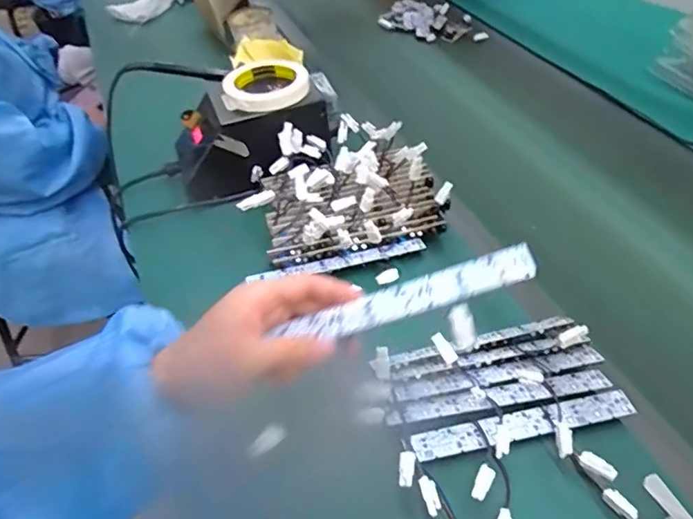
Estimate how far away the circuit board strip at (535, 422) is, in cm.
42.4
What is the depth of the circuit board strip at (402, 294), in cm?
35.0
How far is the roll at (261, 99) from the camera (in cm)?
63.5
